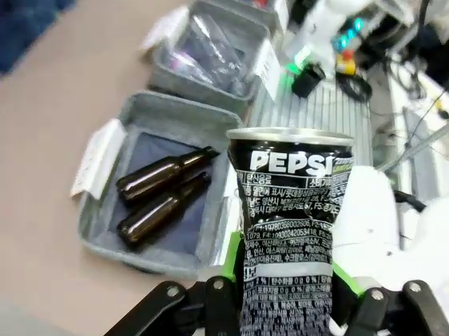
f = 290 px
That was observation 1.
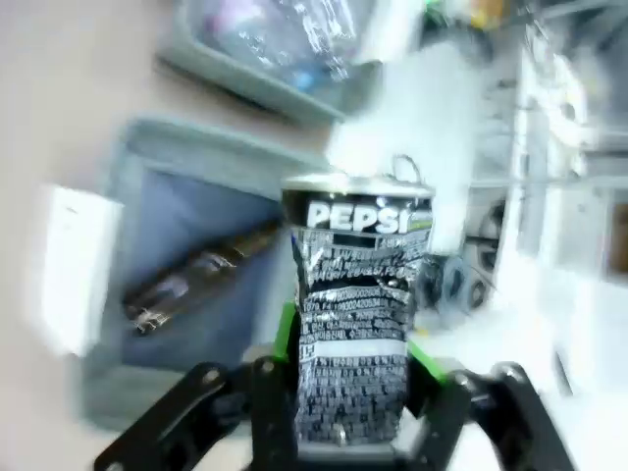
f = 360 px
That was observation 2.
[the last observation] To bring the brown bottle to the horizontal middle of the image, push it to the right.
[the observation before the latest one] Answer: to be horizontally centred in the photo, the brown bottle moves right.
